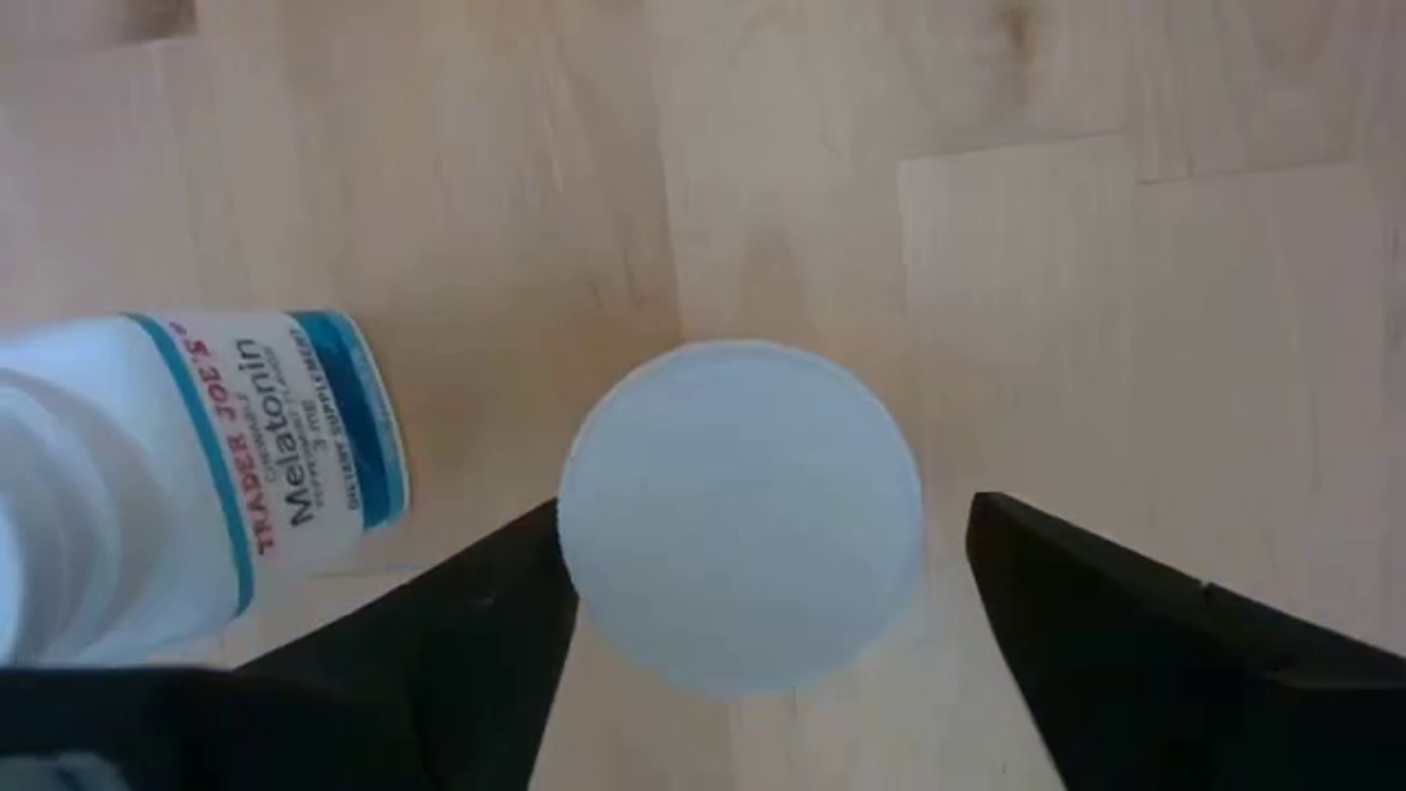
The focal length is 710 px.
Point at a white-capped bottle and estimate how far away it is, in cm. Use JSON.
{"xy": [741, 517], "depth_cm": 8.6}
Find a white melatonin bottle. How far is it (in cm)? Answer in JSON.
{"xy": [187, 471], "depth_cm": 9.7}
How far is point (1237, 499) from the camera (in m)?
0.14
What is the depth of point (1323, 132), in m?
0.13
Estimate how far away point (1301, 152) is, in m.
0.14
